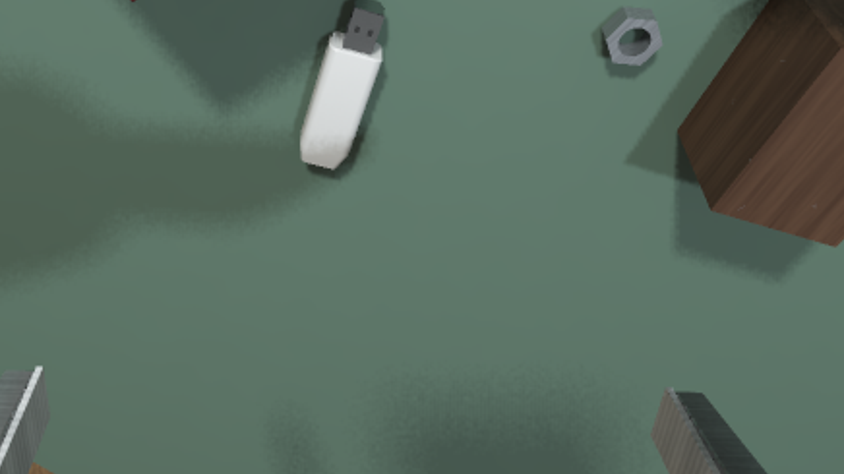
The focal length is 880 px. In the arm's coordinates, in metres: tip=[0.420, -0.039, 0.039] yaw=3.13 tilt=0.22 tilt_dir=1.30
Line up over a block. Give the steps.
Block: at (813, 115)
Spot straight below the gripper: (369, 16)
Offset right in the picture ~ 0.105 m
Offset up in the picture ~ -0.004 m
Picture right, in the arm's axes = (cos(yaw), sin(yaw)) = (cos(3.13), sin(3.13)) = (-1.000, 0.012)
Picture up, in the arm's axes = (-sin(yaw), cos(yaw)) = (-0.012, -1.000)
Move = offset right * picture right + offset up * picture up = 0.105 * (-1.000, 0.012) + (-0.004) * (-0.012, -1.000) = (-0.105, 0.005) m
Goal = tip + move = (0.420, -0.039) + (-0.105, 0.005) = (0.315, -0.034) m
Distance to move = sqrt((-0.105)**2 + 0.005**2) = 0.105 m
Lined up before moving (within 0.02 m)? 0.105 >= 0.02, so no
